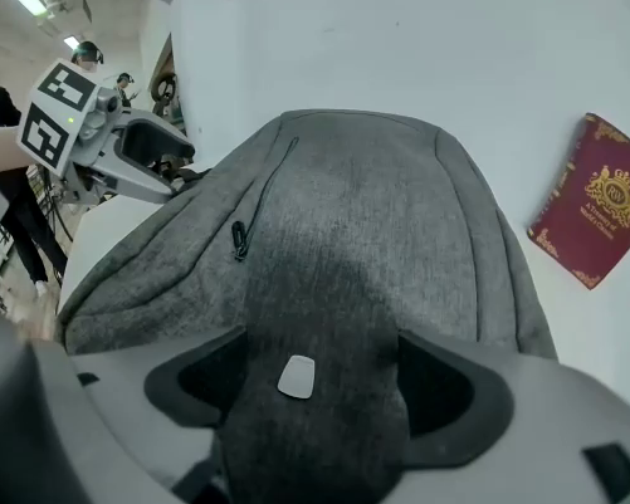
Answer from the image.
Give the 3D distance separating the spot at pixel (385,301) and the small pale label @ (297,376). [millimeters] 68 mm.
The small pale label @ (297,376) vs the spot at pixel (162,192): is the first one farther from the camera? True or false? False.
How distant is the spot at pixel (237,360) from the spot at pixel (162,192)? [millimeters] 194 mm.
how far away is the spot at pixel (237,360) from the camera in this shot
[millimeters] 77 mm.
Please determine whether the spot at pixel (286,338) is closer to the camera than the spot at pixel (390,216). True or false? True.
State how much farther from the camera the spot at pixel (395,161) is than the spot at pixel (293,313). [millimeters] 40 mm.
